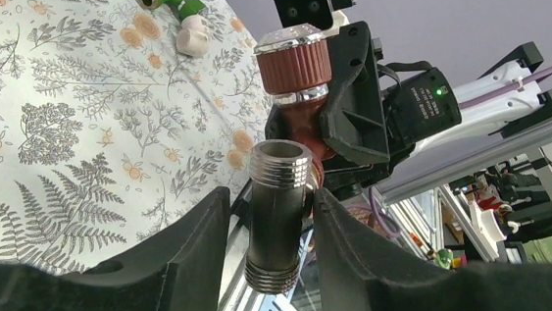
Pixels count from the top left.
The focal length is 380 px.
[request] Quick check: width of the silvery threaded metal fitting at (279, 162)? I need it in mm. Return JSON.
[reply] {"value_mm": 18}
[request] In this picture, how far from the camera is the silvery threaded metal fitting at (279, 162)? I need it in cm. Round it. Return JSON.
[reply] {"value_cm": 13}
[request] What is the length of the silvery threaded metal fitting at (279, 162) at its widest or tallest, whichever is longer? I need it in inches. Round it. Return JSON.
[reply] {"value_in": 2}
